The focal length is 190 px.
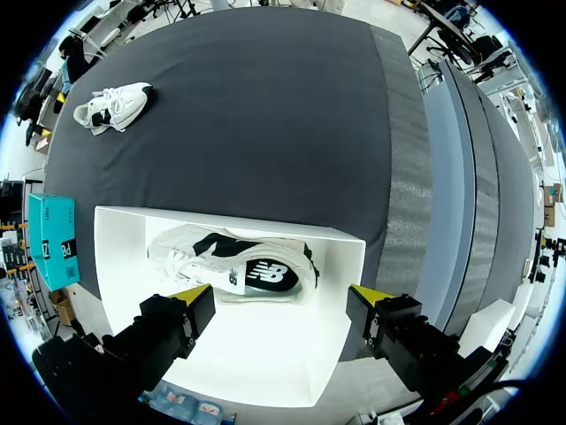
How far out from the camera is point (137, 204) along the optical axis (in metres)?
0.317

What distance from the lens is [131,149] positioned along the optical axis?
312 mm

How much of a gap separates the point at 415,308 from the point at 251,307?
314 mm

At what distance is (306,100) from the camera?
311mm

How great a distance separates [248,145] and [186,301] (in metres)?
0.292

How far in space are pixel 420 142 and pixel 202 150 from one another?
471 mm

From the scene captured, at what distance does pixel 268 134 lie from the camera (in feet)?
1.028

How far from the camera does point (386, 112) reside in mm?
312

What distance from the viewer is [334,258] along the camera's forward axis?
10.75 inches

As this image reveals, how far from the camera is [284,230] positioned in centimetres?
21.1

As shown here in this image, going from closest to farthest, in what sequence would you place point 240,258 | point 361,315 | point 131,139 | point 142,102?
point 361,315 < point 240,258 < point 142,102 < point 131,139

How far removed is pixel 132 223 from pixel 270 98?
0.360 metres

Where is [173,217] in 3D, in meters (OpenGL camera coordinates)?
(-0.134, 0.000, -0.205)

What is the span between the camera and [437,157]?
31.7cm

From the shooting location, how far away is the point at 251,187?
317mm

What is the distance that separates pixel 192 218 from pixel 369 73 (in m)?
0.479

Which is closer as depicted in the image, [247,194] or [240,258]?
[240,258]

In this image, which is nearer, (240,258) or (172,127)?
(240,258)

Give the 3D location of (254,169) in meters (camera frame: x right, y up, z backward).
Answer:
(-0.047, 0.083, -0.316)

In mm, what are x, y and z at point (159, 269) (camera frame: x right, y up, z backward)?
(-202, -87, -254)

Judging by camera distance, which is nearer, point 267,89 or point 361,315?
point 361,315

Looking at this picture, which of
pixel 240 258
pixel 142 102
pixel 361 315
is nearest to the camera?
pixel 361 315

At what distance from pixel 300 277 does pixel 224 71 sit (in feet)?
1.425
